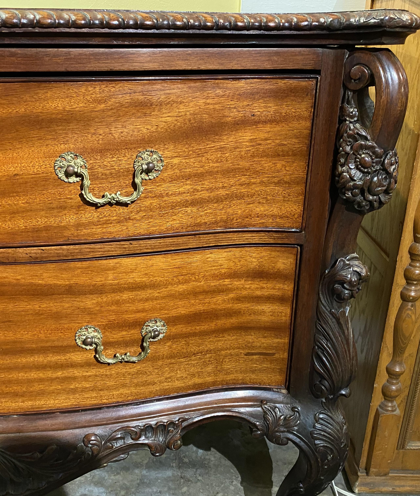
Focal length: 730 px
Sanity check: how long is the carved scroll volute at [374, 136] really, in cm? Answer in JSON.
Answer: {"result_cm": 19.8}
Find the true width of the carved scroll volute at [374, 136]. I need it in cm. Answer in JSON.
Answer: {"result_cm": 7.3}
how wide the dark wood trim at [317, 217] is, in cm? Answer in JSON.
Answer: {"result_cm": 2.6}
